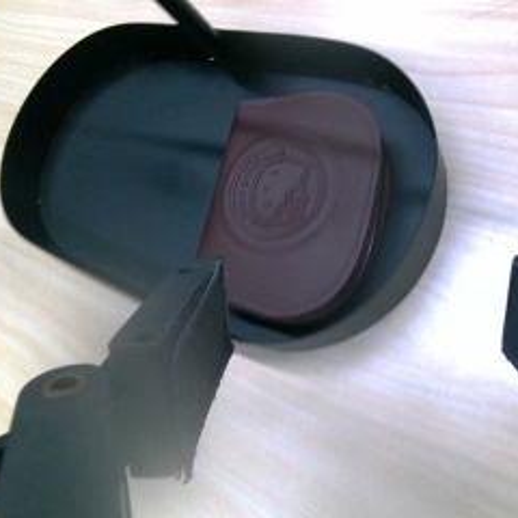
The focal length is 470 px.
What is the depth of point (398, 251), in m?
0.213
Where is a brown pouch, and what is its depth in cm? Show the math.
Location: (296, 206)
Edge pixels: (266, 323), (329, 94)
Size in pixels = sqrt((329 - 266)^2 + (323 - 94)^2) = 238 px
Real size ≈ 11.0 cm
Depth = focal length * real size / size in pixels = 470 * 11.0 / 238 = 21.7 cm
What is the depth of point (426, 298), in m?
0.206
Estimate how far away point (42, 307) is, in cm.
29.7
